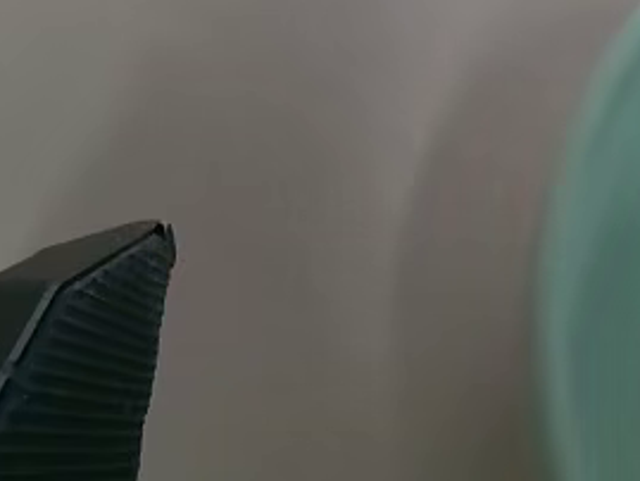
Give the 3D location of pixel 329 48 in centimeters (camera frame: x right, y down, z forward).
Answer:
(0.2, -3.2, 15.8)

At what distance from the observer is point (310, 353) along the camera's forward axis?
0.138 meters

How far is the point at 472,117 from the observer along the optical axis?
155 millimetres

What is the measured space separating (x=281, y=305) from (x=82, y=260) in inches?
2.27

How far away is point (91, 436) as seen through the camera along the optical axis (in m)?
0.080

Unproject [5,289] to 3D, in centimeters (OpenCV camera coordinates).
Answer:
(-2.5, 0.4, 7.9)

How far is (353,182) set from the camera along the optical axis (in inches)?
5.89

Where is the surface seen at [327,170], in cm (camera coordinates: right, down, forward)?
(0.1, -1.1, 15.0)

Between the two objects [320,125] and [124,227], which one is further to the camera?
[320,125]

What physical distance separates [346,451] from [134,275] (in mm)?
52

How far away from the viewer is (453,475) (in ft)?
0.430

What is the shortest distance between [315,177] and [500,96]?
3.5 cm

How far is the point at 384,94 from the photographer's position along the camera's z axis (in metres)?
0.156

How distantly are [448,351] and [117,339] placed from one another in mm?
65

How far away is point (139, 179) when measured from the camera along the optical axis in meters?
0.147

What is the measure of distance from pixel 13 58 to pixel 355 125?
0.055 meters

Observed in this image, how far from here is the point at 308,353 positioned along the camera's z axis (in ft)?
0.451

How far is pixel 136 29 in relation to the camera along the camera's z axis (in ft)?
0.509

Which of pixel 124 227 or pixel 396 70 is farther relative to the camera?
pixel 396 70

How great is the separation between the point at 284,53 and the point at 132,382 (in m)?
0.081
